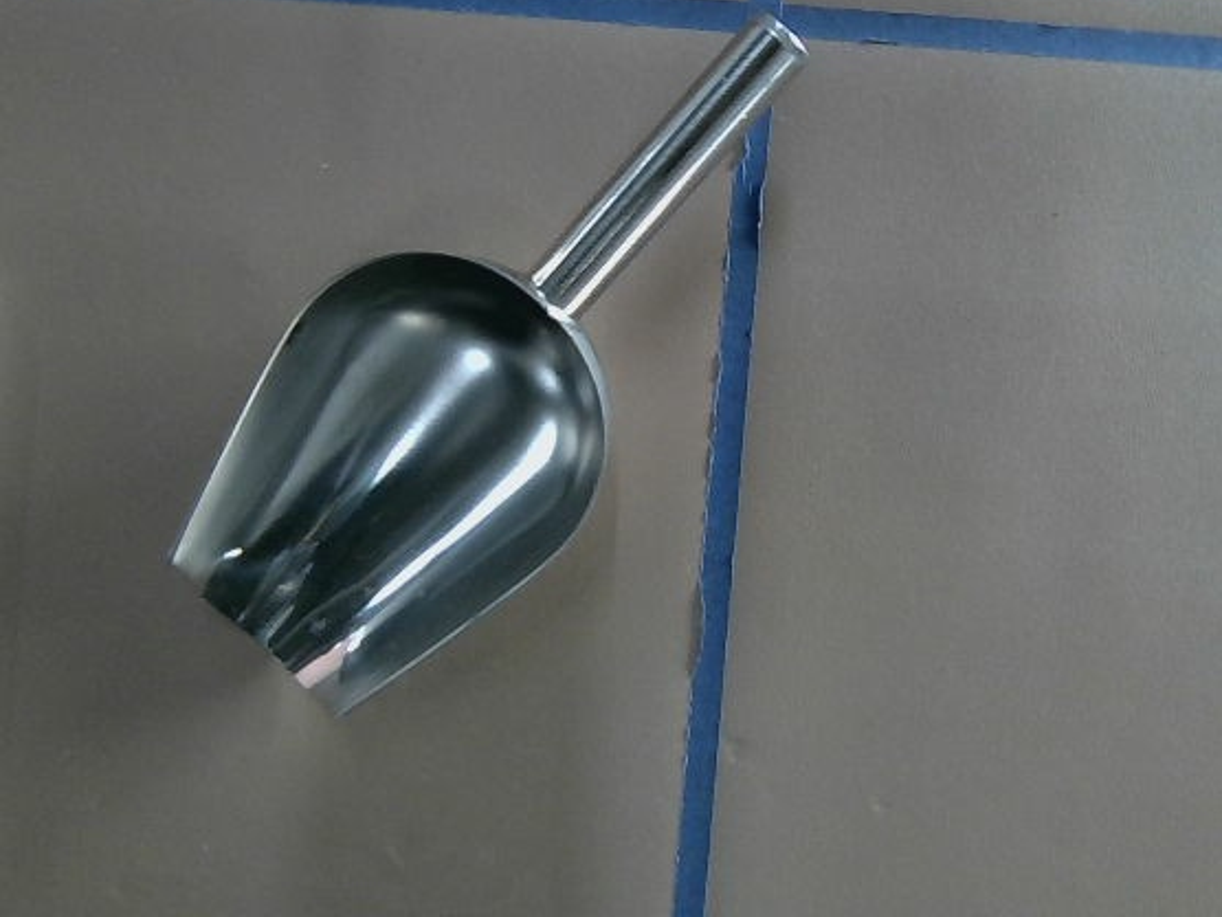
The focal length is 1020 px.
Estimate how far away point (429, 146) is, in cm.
32.0
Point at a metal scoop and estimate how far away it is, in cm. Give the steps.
Position in the image: (412, 456)
Endpoints: (251, 635), (784, 29)
Apparent span = sqrt((784 - 251)^2 + (635 - 29)^2) = 807 px
Physical span ≈ 23.3 cm
Depth = focal length * physical span / apparent span = 1020 * 23.3 / 807 = 29.4 cm
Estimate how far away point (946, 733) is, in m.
0.320
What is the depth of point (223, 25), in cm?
32.0
